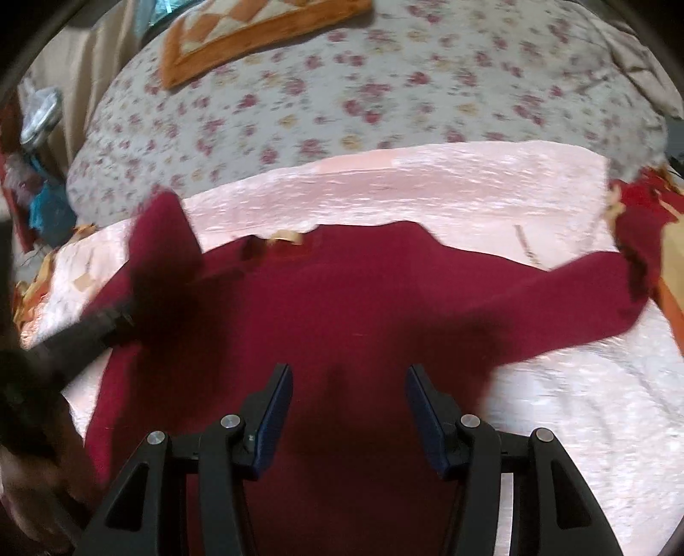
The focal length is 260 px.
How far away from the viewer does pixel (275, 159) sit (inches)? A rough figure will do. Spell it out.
thirteen inches
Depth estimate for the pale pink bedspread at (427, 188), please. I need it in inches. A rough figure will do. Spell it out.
eleven inches
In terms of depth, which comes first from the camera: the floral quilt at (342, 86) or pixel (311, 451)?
pixel (311, 451)
